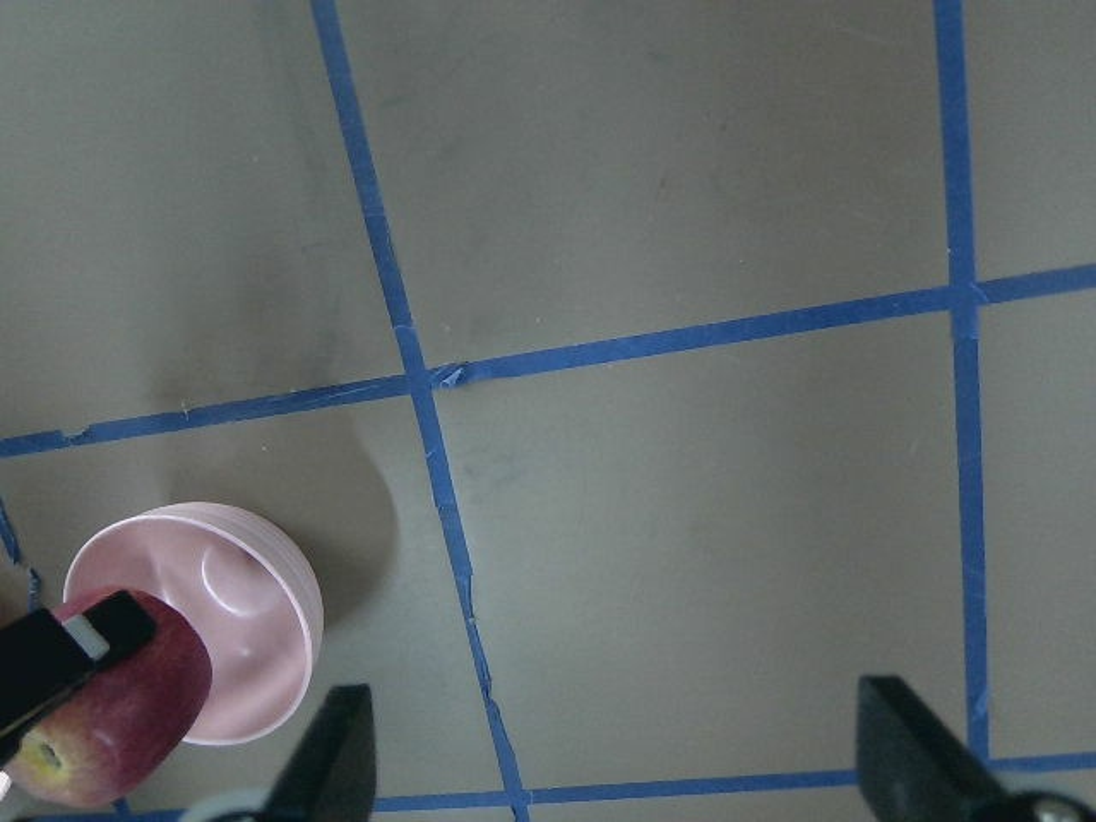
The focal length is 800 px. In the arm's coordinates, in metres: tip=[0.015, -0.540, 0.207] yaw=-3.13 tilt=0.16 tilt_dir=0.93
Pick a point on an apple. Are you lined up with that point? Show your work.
Apple: at (108, 737)
Going straight down, the gripper lands at: (626, 435)
Gap right in the image ≈ -0.177 m
Gap up in the image ≈ -0.076 m
Image right, in the arm's axes = (cos(yaw), sin(yaw)) = (cos(-3.13), sin(-3.13)) = (-1.000, -0.012)
Image up, in the arm's axes = (-sin(yaw), cos(yaw)) = (0.012, -1.000)
Move = gap right * image right + gap up * image up = -0.177 * (-1.000, -0.012) + (-0.076) * (0.012, -1.000) = (0.176, 0.078) m
New position = tip + move = (0.015, -0.540) + (0.176, 0.078) = (0.191, -0.462) m
Distance to move = sqrt(0.176^2 + 0.078^2) = 0.193 m
Lined up (within 0.02 m)? 0.193 >= 0.02, so no
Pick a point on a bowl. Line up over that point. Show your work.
Bowl: at (214, 560)
Going straight down, the gripper lands at: (626, 435)
Gap right in the image ≈ -0.212 m
Gap up in the image ≈ -0.072 m
Image right, in the arm's axes = (cos(yaw), sin(yaw)) = (cos(-3.13), sin(-3.13)) = (-1.000, -0.012)
Image up, in the arm's axes = (-sin(yaw), cos(yaw)) = (0.012, -1.000)
Move = gap right * image right + gap up * image up = -0.212 * (-1.000, -0.012) + (-0.072) * (0.012, -1.000) = (0.211, 0.075) m
New position = tip + move = (0.015, -0.540) + (0.211, 0.075) = (0.226, -0.465) m
Distance to move = sqrt(0.211^2 + 0.075^2) = 0.224 m
Lined up already (within 0.02 m)? 0.224 >= 0.02, so no
